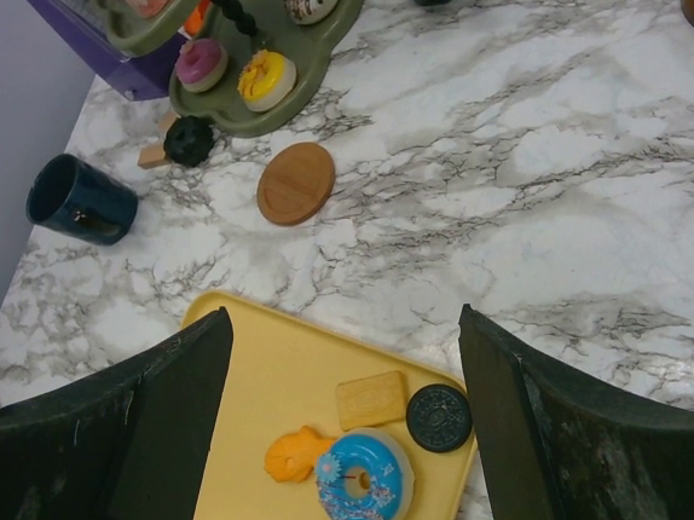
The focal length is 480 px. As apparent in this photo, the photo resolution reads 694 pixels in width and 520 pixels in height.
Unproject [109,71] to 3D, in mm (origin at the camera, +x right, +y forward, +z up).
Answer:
(-316, 638, 251)

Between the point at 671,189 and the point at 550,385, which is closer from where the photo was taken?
the point at 550,385

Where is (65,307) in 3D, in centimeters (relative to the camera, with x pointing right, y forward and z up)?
(-35.5, 60.8, -6.0)

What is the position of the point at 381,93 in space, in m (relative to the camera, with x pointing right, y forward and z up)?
(0.034, 0.467, 0.164)

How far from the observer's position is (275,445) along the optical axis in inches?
14.78

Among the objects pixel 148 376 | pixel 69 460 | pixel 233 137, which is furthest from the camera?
pixel 233 137

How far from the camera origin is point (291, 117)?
1.696 feet

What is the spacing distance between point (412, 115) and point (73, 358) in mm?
476

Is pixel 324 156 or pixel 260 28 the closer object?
pixel 324 156

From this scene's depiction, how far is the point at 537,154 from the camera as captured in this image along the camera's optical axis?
366 millimetres

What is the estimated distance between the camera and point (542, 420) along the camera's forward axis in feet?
0.265

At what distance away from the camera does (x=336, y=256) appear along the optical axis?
0.428 m

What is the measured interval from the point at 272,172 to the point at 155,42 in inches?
6.17

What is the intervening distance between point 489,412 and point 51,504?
0.090 metres

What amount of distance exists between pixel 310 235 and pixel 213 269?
0.120 metres

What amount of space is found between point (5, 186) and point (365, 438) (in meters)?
0.693

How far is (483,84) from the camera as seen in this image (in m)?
0.412

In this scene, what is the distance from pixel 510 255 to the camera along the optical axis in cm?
35.0

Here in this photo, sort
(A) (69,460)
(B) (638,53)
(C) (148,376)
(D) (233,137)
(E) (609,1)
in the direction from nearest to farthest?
1. (A) (69,460)
2. (C) (148,376)
3. (B) (638,53)
4. (E) (609,1)
5. (D) (233,137)

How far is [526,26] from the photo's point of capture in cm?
41.1

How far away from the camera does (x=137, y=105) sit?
2.256ft

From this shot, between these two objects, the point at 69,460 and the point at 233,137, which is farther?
the point at 233,137

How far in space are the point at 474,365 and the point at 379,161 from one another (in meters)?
0.334
